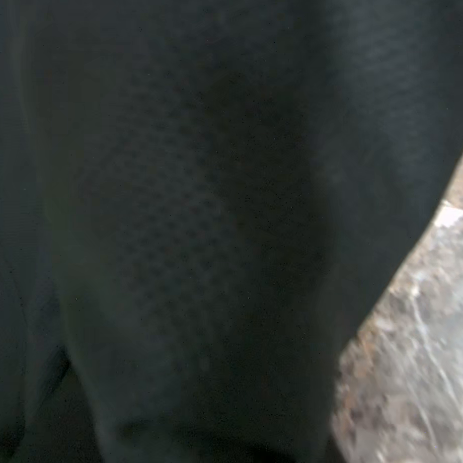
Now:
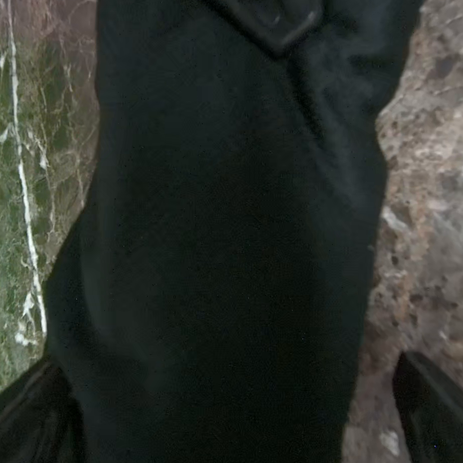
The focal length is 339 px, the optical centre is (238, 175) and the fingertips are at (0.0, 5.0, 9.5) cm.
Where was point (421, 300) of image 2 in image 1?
[361, 418]
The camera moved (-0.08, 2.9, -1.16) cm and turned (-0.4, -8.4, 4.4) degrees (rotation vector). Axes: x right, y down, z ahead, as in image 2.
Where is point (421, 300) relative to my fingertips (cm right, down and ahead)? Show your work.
Same point in image 1: (361, 418)
Lens distortion: small
With the camera's turn undone = (361, 418) rotated by (0.4, 8.4, -4.4) degrees = (440, 419)
Shift in y = 419 − 300 = 119 px
Pixels from centre = 419 − 175 = 244 px
Depth = (focal length × move down − pixels from centre × move ahead) / shift = (339 × 2.9 − 244 × (-1.16)) / 119 = (983.1 − (-283.04)) / 119 = 1266.14 / 119 = 10.6 cm
Right of the camera ≈ 5.7 cm
Down from the camera ≈ 3.7 cm
Offset = (right, down, depth) − fingertips = (5.7, 3.7, 10.6) − (0.0, 5.0, 9.5) = (5.7, -1.3, 1.1) cm
Between the fingers? no
